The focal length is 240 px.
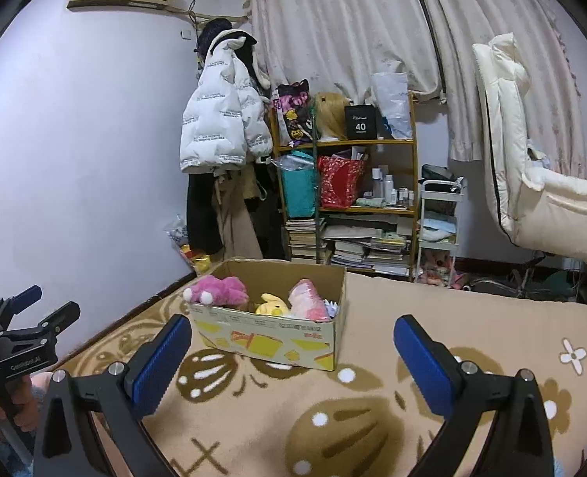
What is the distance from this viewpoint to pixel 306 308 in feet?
1.200

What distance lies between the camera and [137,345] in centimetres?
41.4

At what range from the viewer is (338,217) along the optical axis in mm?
1238

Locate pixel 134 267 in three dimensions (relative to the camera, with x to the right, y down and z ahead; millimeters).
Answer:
(-885, 152, 1124)

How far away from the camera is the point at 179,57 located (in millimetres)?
1128

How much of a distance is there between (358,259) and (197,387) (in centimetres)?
104.2

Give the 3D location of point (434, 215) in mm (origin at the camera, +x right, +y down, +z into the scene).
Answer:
(700, -120, 1049)

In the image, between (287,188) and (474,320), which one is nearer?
(474,320)

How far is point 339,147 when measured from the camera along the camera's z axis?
1.085 metres

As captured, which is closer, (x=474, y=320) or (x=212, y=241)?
(x=474, y=320)

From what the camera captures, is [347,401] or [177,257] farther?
[177,257]

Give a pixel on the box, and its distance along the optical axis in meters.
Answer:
[271,339], 0.330 meters

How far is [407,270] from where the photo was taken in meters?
1.119

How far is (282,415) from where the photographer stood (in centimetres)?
26.8

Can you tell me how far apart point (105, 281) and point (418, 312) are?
1.358 m

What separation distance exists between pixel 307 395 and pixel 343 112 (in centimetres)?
112.7

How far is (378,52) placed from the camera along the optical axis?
0.883 metres

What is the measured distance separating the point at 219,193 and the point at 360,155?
2.368 ft
